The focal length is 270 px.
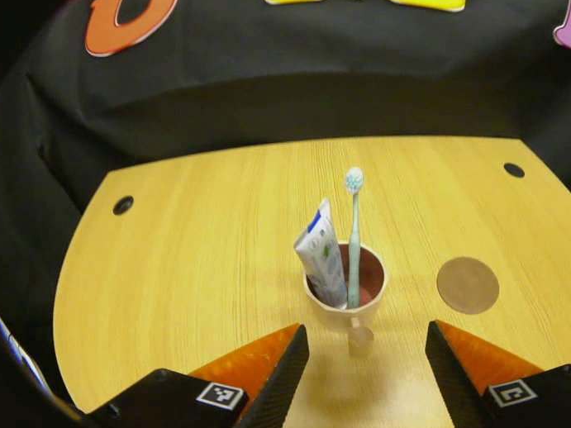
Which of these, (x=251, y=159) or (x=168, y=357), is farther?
(x=251, y=159)

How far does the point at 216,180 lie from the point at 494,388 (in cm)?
52.3

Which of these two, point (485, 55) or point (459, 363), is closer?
point (459, 363)

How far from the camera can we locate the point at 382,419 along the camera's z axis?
0.187 meters

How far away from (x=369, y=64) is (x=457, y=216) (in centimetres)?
37.1

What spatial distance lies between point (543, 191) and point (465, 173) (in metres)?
0.193

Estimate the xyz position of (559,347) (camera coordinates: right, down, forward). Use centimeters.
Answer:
(33.8, 21.2, 15.8)

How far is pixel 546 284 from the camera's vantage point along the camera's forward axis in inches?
8.97

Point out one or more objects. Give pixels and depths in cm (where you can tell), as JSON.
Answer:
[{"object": "white toothpaste tube", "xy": [321, 254]}, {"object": "pale cup", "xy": [348, 316]}, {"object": "light toothbrush", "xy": [354, 235]}, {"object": "round brown coaster", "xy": [468, 285], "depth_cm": 26.8}, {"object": "wooden desktop", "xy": [191, 280], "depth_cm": 36.0}]

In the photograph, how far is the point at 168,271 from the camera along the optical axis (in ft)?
1.238

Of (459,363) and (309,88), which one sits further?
(309,88)

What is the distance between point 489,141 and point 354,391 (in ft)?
2.196

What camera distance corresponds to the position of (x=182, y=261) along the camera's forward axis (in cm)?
38.7

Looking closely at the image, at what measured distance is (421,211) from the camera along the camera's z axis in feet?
1.218

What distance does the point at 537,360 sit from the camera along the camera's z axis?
16.3 centimetres

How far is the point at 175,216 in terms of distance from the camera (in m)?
0.459

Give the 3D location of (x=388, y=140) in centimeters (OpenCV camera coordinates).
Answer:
(21.6, -18.5, 52.4)

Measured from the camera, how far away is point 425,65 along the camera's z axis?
0.401 m
